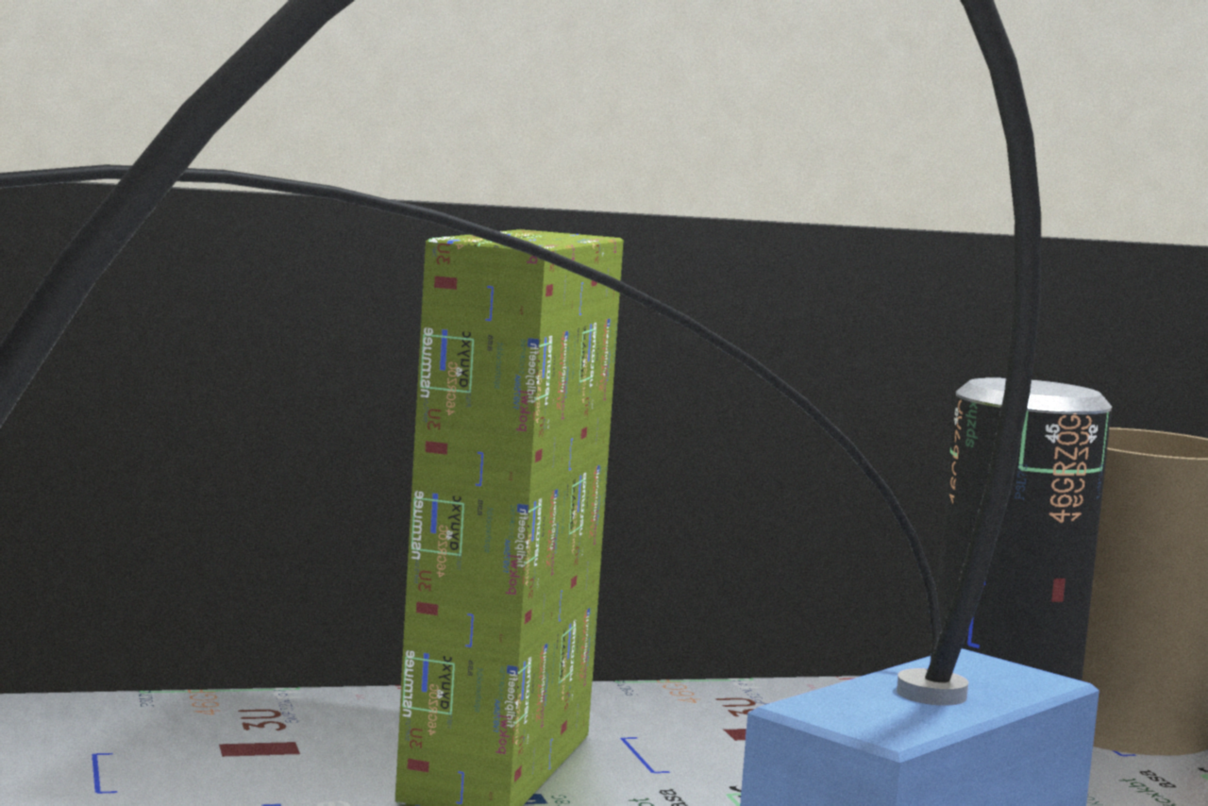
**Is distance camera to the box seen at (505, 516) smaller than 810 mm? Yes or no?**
Yes

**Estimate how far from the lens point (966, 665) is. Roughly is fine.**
584 mm

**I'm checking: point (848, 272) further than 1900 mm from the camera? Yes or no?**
No

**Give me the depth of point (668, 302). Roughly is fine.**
1088 mm

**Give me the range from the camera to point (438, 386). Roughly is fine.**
561 mm

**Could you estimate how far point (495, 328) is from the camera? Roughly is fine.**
554 mm

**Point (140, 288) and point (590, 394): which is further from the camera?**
Point (140, 288)

